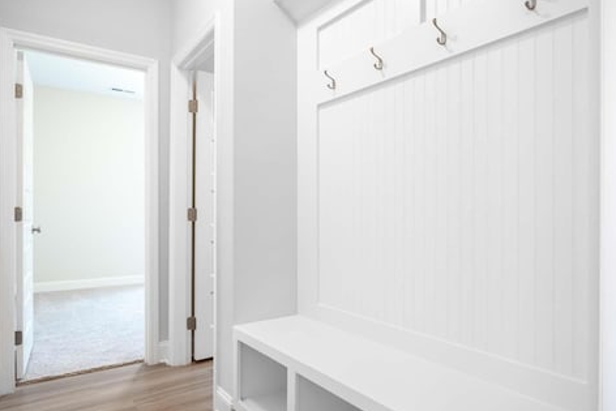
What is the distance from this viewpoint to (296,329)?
1.88 m

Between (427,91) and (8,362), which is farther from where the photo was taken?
(8,362)

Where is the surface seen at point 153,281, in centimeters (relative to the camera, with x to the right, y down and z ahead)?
(-105, 52, 280)

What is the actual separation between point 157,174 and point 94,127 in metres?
3.39

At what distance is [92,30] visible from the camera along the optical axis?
2683mm

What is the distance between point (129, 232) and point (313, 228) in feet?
15.2

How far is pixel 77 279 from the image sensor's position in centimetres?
543

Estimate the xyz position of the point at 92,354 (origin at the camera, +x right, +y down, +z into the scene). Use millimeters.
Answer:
(-1553, 1070, 2948)

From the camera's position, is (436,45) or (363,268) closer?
(436,45)

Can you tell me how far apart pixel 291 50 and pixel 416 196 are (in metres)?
1.12

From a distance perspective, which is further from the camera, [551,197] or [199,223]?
[199,223]

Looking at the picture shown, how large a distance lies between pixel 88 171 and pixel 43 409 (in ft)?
13.2

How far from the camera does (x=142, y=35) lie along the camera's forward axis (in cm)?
285

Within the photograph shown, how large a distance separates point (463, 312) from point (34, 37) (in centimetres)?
279

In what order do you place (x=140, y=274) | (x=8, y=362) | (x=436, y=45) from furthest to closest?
(x=140, y=274)
(x=8, y=362)
(x=436, y=45)

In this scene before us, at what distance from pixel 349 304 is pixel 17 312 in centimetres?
206

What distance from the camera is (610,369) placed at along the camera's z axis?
772mm

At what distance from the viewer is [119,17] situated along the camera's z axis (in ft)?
9.10

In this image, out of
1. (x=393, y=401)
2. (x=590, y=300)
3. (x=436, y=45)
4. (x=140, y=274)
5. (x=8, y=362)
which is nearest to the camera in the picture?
(x=590, y=300)

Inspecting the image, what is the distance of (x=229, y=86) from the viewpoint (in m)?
2.02

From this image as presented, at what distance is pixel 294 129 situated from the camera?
7.06 ft

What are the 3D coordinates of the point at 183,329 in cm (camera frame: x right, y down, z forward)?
(-85, 84, 278)

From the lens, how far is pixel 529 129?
1158 mm
